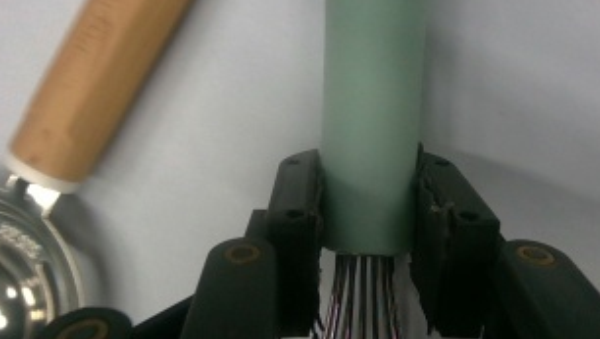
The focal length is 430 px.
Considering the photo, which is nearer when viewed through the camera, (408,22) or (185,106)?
(408,22)

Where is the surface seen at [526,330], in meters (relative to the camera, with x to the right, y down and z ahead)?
(0.032, 0.023, 0.059)

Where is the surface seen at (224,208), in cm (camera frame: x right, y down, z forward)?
(-2.1, 1.1, 12.0)

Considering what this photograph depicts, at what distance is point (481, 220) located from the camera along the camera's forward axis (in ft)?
0.24

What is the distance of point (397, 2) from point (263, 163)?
0.06 meters

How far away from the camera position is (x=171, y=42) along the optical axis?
12.2cm

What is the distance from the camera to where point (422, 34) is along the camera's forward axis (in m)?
0.08

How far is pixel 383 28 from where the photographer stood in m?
0.08

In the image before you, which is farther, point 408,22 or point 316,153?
point 316,153

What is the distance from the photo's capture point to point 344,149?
0.09m

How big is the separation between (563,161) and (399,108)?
0.05 metres

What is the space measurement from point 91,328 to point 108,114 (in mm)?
64

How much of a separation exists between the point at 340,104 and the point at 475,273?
0.04 meters

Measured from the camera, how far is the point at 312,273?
7.9 centimetres

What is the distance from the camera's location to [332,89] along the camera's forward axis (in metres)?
0.09

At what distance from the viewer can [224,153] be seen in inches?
4.71

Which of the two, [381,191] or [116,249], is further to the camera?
[116,249]
